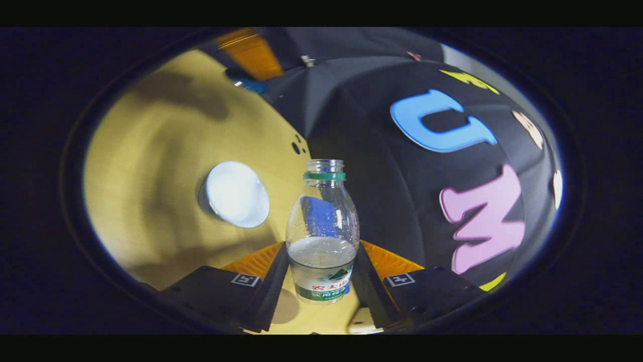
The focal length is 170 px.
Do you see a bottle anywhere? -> yes
